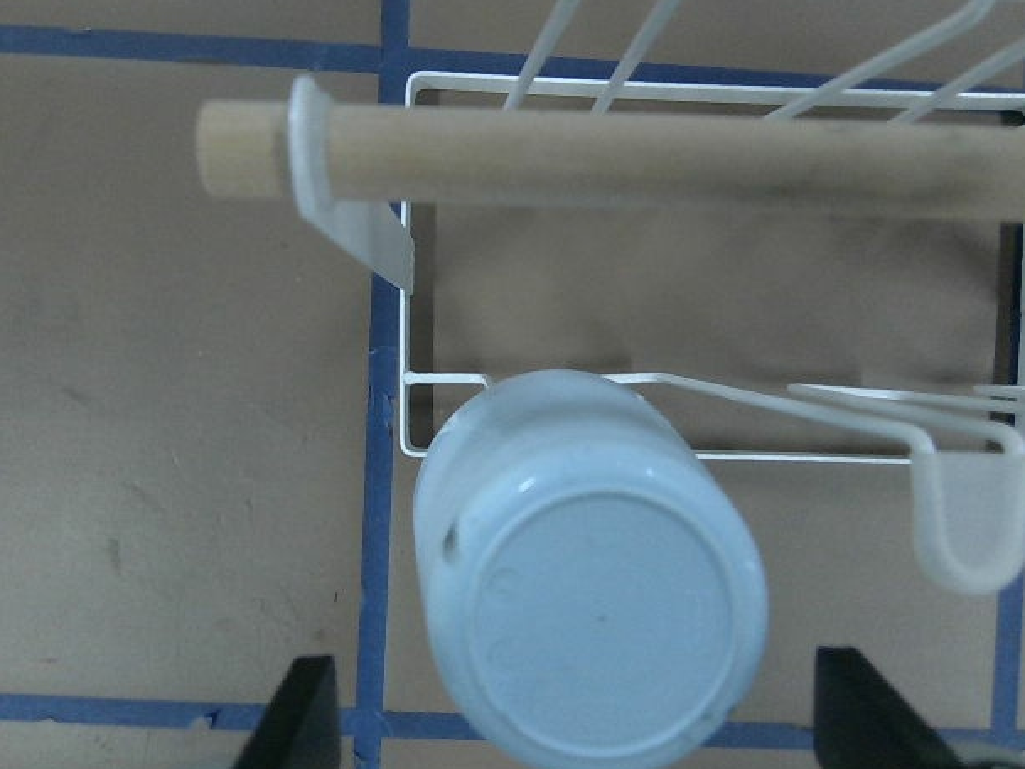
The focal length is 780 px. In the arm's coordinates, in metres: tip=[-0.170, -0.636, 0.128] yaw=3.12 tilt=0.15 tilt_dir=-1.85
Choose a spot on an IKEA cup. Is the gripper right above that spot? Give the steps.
IKEA cup: at (592, 631)
Where the gripper would land: (570, 668)
Error right in the picture: about 0.001 m
Error up in the picture: about 0.017 m
Picture right, in the arm's axes = (cos(yaw), sin(yaw)) = (cos(3.12), sin(3.12)) = (-1.000, 0.022)
Picture up, in the arm's axes = (-sin(yaw), cos(yaw)) = (-0.022, -1.000)
Move = error right * picture right + error up * picture up = 0.001 * (-1.000, 0.022) + 0.017 * (-0.022, -1.000) = (-0.001, -0.017) m
Target = tip + move = (-0.170, -0.636) + (-0.001, -0.017) = (-0.171, -0.653) m
Length of the move = sqrt((-0.001)^2 + (-0.017)^2) = 0.017 m
Lined up (within 0.02 m)? 0.017 < 0.02, so yes
